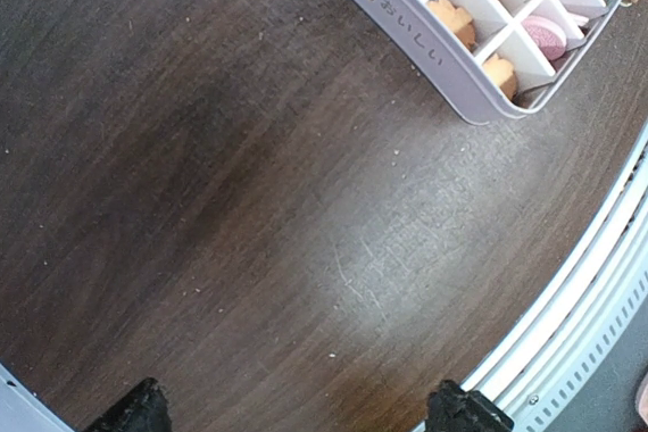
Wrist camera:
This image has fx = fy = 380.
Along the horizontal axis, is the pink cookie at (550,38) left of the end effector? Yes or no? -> no
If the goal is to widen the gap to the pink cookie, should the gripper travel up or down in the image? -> down
